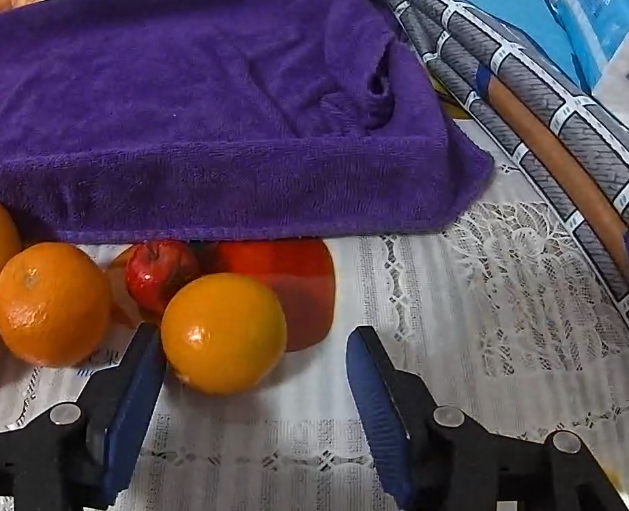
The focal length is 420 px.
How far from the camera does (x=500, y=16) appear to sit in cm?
20.9

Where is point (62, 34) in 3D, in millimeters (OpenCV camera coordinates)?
(-185, -166, 241)

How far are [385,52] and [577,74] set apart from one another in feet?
0.442

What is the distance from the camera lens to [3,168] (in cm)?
11.8

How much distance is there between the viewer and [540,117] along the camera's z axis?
158mm

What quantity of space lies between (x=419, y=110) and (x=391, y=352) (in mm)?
92

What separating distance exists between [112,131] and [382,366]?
164 mm

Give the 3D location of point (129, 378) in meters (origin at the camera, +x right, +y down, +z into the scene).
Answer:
(-0.041, 0.029, 0.086)

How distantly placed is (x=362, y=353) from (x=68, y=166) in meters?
0.110

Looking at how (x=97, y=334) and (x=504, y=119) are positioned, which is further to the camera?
(x=504, y=119)

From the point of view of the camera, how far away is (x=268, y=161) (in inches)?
5.16

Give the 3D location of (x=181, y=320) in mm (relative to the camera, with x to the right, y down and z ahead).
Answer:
(-35, 18, 107)

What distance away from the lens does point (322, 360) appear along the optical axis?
0.128 meters

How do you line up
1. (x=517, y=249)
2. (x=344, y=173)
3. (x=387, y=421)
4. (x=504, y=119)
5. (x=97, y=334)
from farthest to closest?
(x=504, y=119) > (x=517, y=249) > (x=344, y=173) > (x=97, y=334) > (x=387, y=421)

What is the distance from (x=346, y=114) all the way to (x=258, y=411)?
0.440 ft

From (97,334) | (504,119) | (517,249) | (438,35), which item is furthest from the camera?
(438,35)

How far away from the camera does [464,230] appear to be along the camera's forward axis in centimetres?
16.1

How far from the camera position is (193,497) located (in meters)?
0.099

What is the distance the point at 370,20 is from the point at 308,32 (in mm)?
55

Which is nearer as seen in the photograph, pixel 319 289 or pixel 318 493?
pixel 318 493

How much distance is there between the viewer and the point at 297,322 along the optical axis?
0.135 metres

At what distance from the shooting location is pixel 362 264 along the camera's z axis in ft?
0.491

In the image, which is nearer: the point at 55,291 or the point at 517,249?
the point at 55,291
